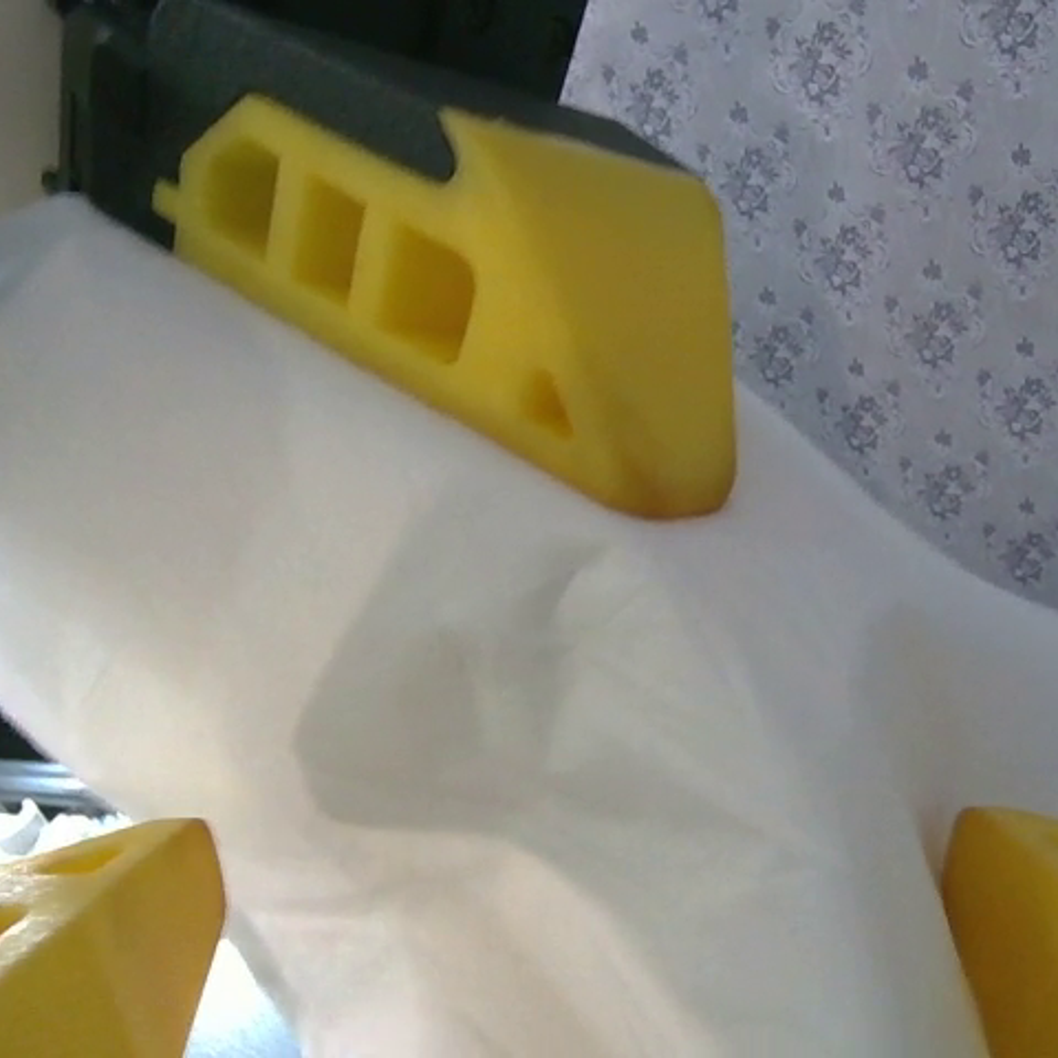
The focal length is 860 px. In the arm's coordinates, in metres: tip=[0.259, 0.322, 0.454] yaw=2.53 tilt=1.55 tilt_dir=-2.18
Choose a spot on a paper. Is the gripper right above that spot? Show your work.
Paper: pixel (556, 776)
Where the gripper would land: (585, 855)
Error right in the image ≈ 0.002 m
Error up in the image ≈ -0.012 m, after correcting for the viewing angle (in raw pixels, the point is above the landing spot)
Image right, in the arm's axes = (cos(yaw), sin(yaw)) = (cos(2.53), sin(2.53)) = (-0.819, 0.574)
Image up, in the arm's axes = (-sin(yaw), cos(yaw)) = (-0.574, -0.819)
Move = error right × image right + error up × image up = 0.002 × (-0.819, 0.574) + (-0.012) × (-0.574, -0.819) = (0.005, 0.011) m
Goal = tip + move = (0.259, 0.322) + (0.005, 0.011) = (0.264, 0.333) m
Length of the move = √(0.005² + 0.011²) = 0.012 m
Lined up (within 0.02 m)? 0.012 < 0.02, so yes
